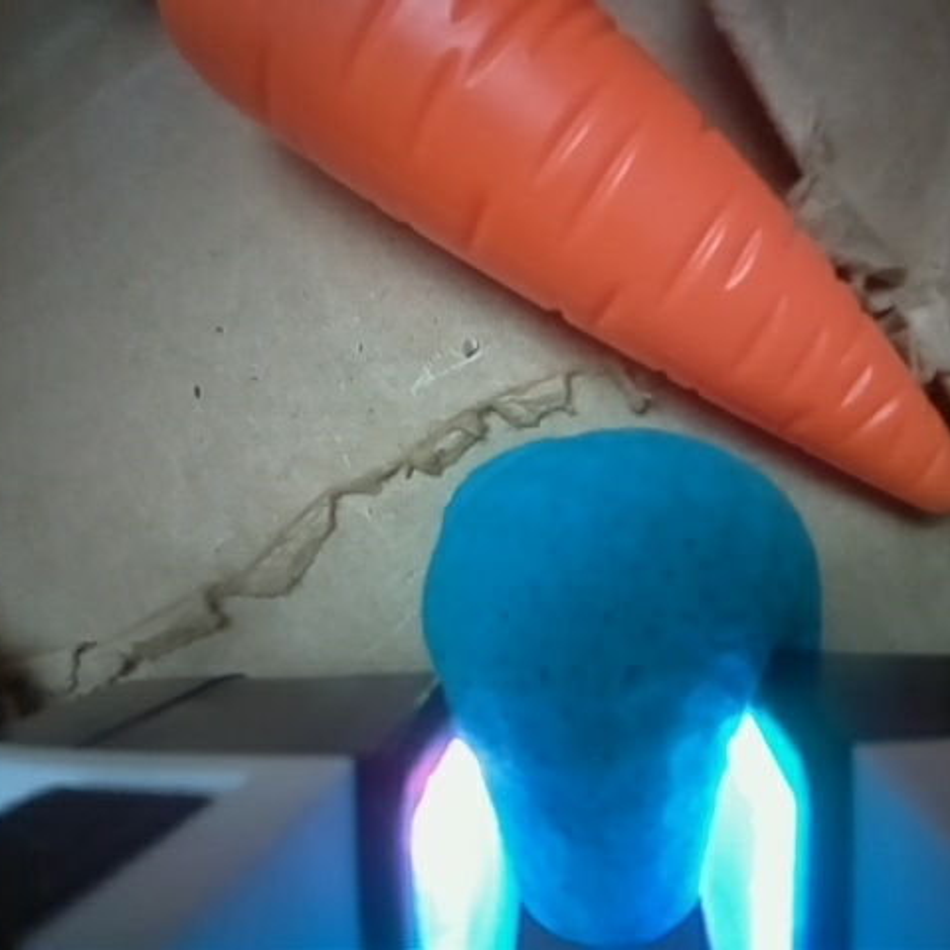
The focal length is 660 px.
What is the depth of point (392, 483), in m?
0.072
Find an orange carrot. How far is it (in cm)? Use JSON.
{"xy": [509, 127], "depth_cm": 5.3}
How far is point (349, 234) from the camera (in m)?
0.075
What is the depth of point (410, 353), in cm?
7.4
